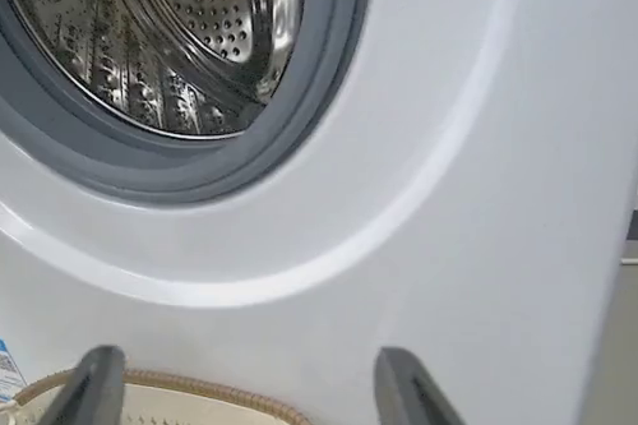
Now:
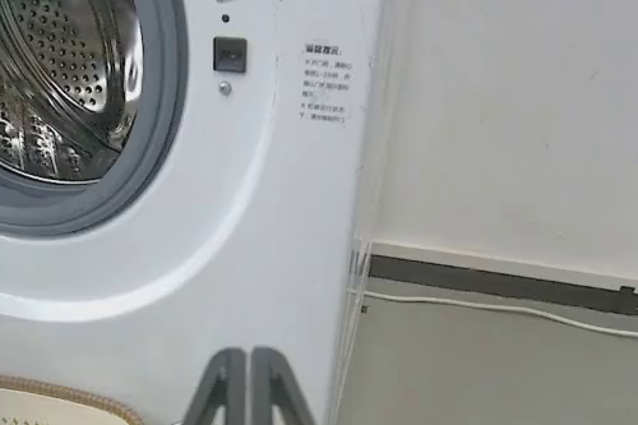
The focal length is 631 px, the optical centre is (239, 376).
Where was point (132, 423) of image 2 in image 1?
out of view
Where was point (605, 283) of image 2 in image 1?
out of view
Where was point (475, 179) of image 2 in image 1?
out of view
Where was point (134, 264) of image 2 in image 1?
[302, 230]
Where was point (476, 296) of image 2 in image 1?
out of view
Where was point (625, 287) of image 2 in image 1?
out of view
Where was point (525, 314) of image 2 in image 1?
out of view
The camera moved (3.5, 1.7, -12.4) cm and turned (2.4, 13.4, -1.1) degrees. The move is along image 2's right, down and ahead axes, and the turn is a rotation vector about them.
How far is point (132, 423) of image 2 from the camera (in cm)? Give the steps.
Match in image 1: out of view, so can't triangulate
Depth ≈ 61.2 cm
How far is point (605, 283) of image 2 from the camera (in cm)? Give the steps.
Match in image 1: out of view, so can't triangulate
Depth ≈ 95.0 cm
